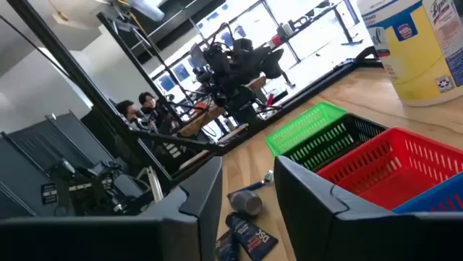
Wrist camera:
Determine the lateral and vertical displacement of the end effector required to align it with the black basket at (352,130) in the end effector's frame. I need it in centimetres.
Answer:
20.1 centimetres to the right and 8.6 centimetres down
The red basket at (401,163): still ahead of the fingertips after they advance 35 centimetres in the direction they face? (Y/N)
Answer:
N
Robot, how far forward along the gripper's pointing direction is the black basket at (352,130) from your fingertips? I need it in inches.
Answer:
11.3 inches
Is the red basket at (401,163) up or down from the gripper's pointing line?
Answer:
Down
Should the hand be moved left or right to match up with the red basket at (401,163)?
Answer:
Right
